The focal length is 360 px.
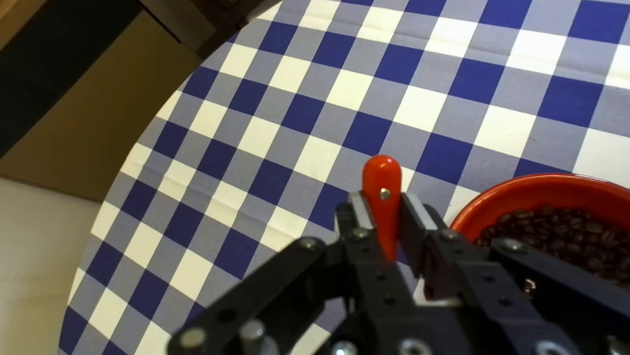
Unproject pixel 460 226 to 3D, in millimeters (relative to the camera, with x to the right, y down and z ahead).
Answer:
(116, 39, 287)

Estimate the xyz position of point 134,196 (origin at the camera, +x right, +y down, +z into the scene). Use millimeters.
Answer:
(-243, 26, 487)

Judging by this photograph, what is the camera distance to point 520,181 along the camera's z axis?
0.28 meters

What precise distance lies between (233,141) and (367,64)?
0.19 metres

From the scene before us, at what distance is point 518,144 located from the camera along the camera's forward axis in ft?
1.11

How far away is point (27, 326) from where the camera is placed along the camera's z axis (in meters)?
0.69

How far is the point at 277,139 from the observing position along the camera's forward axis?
436 mm

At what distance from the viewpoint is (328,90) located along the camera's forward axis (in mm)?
431

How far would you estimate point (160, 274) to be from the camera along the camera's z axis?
0.44m

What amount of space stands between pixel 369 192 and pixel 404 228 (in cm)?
2.2

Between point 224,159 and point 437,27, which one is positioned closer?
point 437,27

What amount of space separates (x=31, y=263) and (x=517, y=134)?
0.96 m

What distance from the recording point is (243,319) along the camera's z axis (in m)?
0.09

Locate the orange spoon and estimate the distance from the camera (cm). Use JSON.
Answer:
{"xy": [386, 202], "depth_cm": 16.3}

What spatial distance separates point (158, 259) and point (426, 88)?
373mm

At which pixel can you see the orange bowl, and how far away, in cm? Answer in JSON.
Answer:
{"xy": [551, 191], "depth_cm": 28.1}

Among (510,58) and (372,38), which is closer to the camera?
(510,58)

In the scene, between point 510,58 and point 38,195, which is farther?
point 38,195

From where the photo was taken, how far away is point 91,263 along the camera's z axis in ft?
1.57
